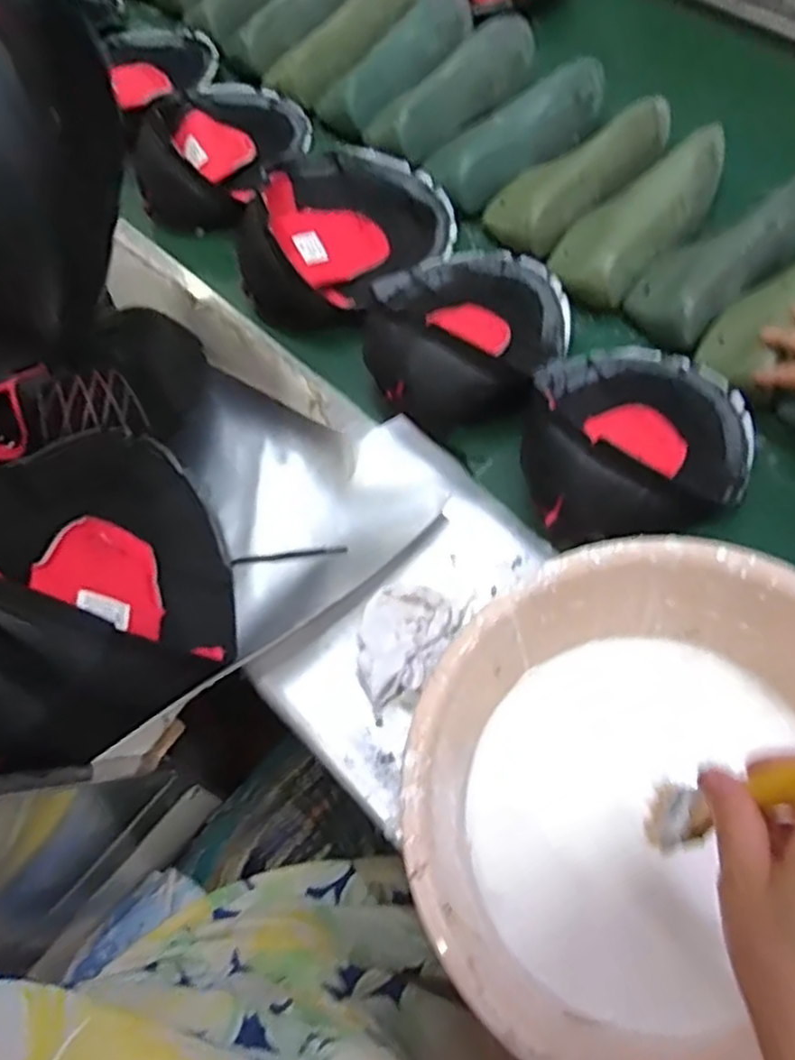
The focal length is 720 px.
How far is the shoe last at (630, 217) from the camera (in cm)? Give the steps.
Edges: (566, 291), (725, 139)
True span: about 23.6 cm
Apparent span = sqrt((725 - 566)^2 + (291 - 139)^2) = 220 px
Distance = focal length * true span / apparent span = 720 * 23.6 / 220 = 77.2 cm
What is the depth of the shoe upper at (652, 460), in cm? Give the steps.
Edges: (519, 450), (755, 450)
True span: about 20.6 cm
Apparent span = 755 - 519 = 236 px
Distance = focal length * true span / apparent span = 720 * 20.6 / 236 = 62.8 cm
